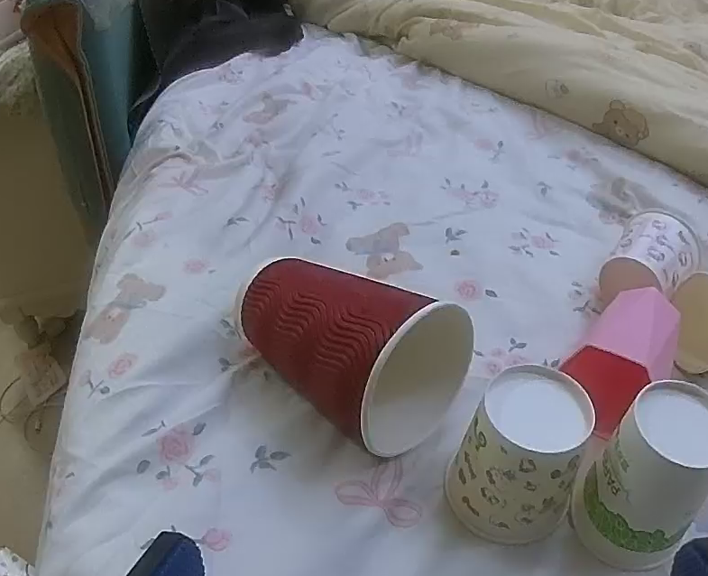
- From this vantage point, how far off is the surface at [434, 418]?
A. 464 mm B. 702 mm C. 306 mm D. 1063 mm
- C
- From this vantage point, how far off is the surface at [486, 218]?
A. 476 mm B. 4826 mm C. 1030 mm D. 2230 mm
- A
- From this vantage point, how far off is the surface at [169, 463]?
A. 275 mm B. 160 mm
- A
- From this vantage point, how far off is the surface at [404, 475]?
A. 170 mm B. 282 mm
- B
